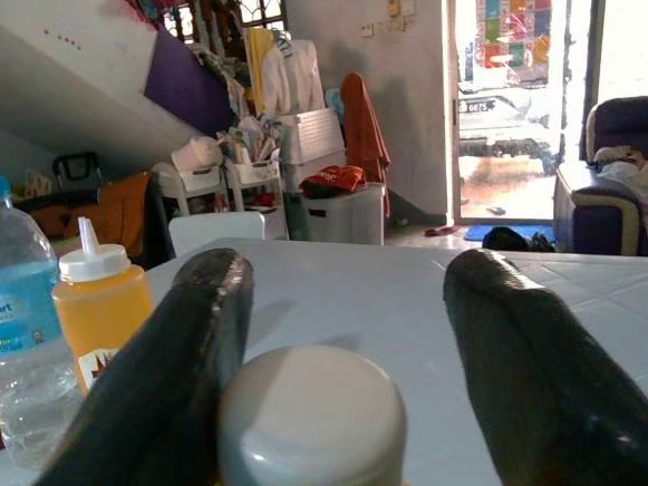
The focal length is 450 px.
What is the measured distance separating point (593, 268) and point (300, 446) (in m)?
0.61

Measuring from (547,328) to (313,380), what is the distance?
0.04m

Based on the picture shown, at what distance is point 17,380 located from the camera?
12.41 inches

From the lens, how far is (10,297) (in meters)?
0.30

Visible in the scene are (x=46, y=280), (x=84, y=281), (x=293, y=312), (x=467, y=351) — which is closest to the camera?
(x=467, y=351)

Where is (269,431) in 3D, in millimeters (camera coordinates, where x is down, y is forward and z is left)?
(27, 63, 8)

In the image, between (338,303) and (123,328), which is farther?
(338,303)

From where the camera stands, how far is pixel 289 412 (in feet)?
0.22

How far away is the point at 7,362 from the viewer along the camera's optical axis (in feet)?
1.01

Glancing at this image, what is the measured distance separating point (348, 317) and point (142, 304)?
0.944ft

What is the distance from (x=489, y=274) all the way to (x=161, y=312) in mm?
59

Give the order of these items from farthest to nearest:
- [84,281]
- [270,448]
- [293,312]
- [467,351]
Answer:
[293,312] → [84,281] → [467,351] → [270,448]

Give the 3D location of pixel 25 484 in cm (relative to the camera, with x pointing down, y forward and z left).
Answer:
(17.7, 32.4, 21.9)

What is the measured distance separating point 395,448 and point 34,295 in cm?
32.8

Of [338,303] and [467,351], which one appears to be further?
[338,303]

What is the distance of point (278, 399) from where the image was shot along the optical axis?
6.8cm

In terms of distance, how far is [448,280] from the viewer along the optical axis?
10.0 cm

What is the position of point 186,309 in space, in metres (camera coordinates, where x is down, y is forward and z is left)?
(0.010, 0.068, 0.021)

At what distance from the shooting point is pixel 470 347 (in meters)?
0.09

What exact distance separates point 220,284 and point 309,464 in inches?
1.25

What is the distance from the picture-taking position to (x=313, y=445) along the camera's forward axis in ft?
0.20

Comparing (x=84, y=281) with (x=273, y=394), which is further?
(x=84, y=281)

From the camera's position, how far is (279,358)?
0.08 metres
